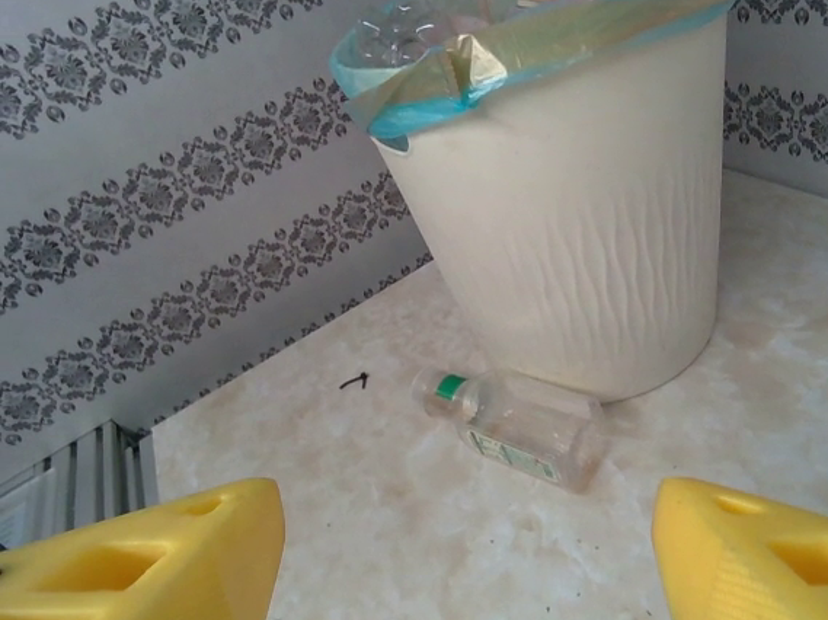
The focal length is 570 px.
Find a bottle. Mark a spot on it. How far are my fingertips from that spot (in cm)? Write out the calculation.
Where the fingertips would meet: at (469, 506), depth ≈ 9.3 cm
Bottle: at (539, 428), depth ≈ 40.2 cm
Forward = object depth - fingertip depth = 40.2 - 9.3 = 30.9 cm
Right of the fingertips ≈ 5.1 cm
Down from the fingertips ≈ 6.2 cm
Straight-line distance = sqrt(forward^2 + right^2 + down^2) = sqrt(30.9^2 + 5.1^2 + 6.2^2) = 31.9 cm
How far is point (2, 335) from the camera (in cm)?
57.2
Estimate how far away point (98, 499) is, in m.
0.564
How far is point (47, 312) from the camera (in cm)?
58.5
